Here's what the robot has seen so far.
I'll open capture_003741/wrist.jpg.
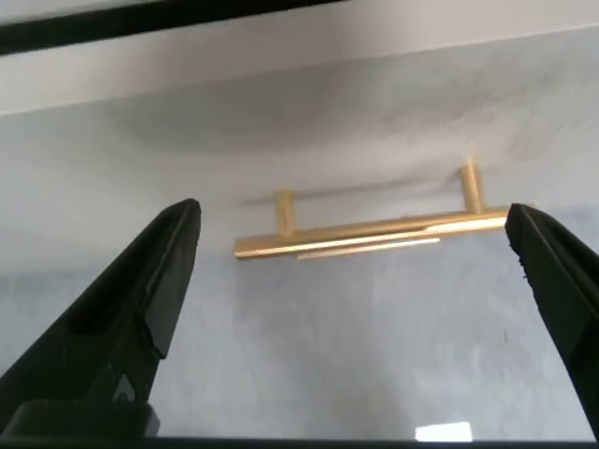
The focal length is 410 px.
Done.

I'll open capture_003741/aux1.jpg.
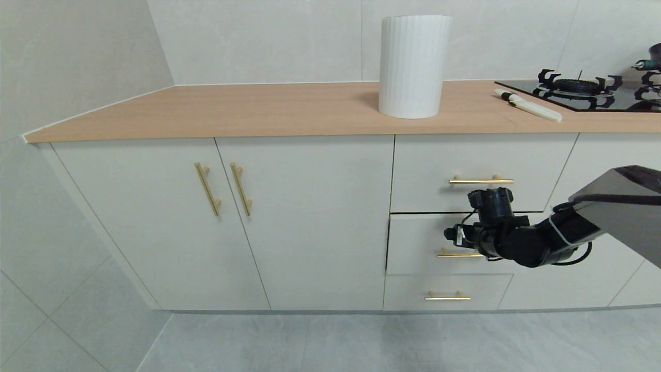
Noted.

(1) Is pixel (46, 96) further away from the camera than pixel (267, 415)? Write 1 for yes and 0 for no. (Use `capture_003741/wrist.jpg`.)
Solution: 0
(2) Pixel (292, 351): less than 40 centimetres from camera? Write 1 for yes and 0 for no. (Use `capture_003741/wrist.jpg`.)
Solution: 0
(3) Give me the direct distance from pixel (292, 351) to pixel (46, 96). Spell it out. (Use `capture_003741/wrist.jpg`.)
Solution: Sixty centimetres.
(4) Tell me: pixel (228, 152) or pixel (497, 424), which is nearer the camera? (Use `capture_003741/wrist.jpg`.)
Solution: Pixel (228, 152).
